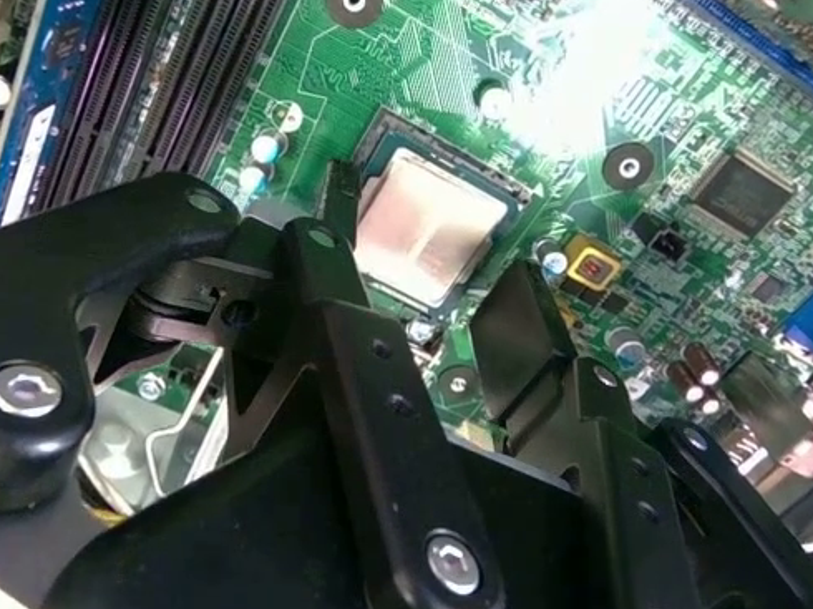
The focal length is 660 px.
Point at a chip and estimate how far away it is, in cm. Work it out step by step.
Location: (742, 196)
Edge pixels: (722, 224), (763, 166)
Size in the image = √((763 - 722)² + (224 - 166)²) = 71 px
Actual size ≈ 1.7 cm
Depth = focal length × actual size / size in the image = 660 × 1.7 / 71 = 15.8 cm
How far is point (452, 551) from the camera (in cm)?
6.4
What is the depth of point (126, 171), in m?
0.15
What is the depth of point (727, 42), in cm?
14.4
